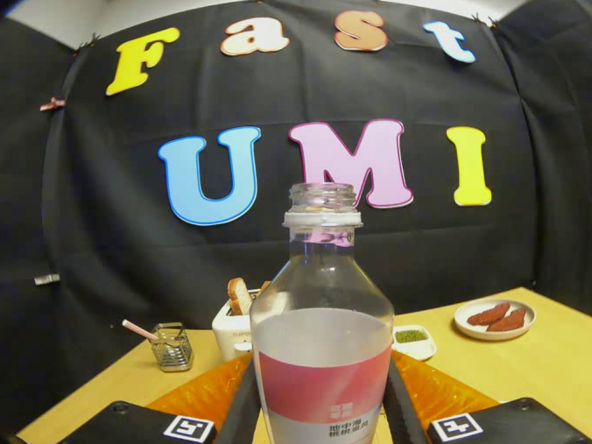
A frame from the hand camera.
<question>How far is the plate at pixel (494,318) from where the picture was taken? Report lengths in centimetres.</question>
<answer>About 50 cm.</answer>
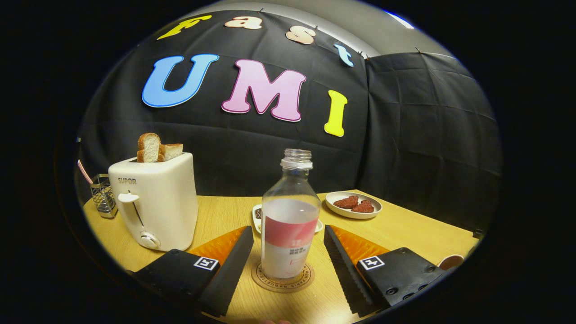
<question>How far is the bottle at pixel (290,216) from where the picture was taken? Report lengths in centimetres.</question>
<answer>About 13 cm.</answer>
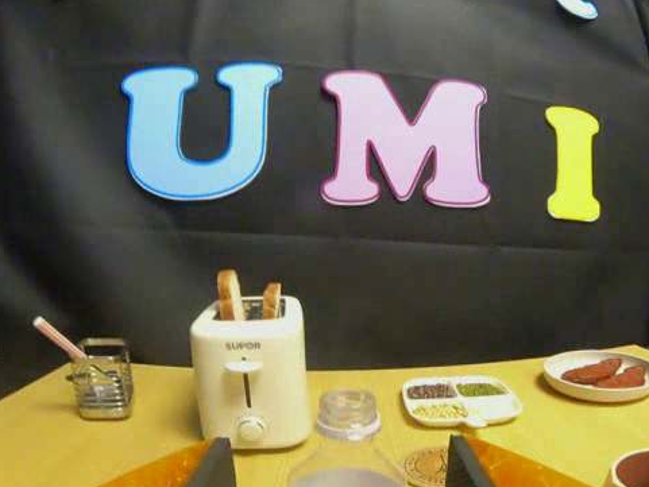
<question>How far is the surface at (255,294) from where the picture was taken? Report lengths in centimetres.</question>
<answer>About 77 cm.</answer>
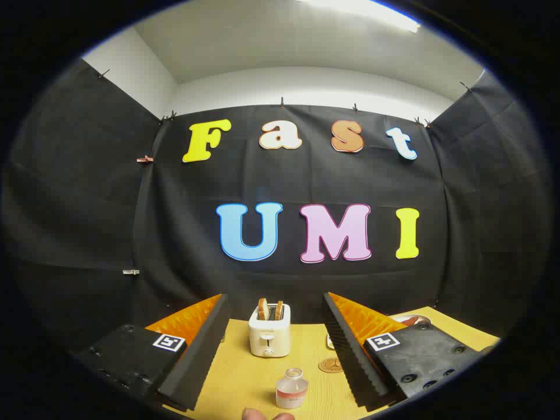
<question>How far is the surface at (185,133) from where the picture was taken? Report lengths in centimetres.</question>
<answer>About 102 cm.</answer>
